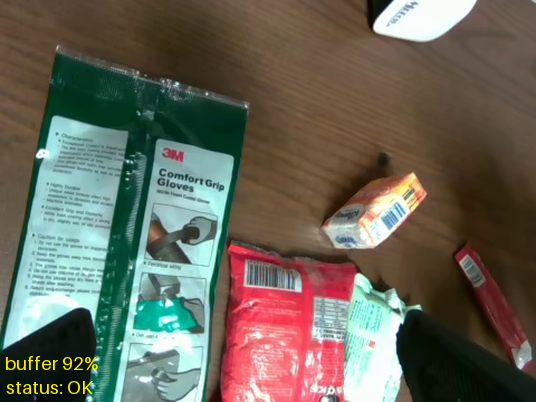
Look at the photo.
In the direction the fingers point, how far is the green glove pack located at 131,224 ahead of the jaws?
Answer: That'd be 5.7 inches.
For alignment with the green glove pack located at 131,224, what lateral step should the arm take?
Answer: Best guess: 3.0 inches left.
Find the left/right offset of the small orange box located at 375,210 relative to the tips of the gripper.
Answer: Best guess: 4.0 inches right.
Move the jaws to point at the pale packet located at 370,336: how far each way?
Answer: Correction is 4.1 inches right and 6.1 inches down.
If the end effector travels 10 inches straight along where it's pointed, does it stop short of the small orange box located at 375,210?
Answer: No.
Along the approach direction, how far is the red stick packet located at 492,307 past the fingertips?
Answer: Roughly 8.4 inches.
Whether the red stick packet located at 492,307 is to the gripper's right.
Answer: Yes.
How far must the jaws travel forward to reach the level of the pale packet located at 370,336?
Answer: 5.7 inches more.
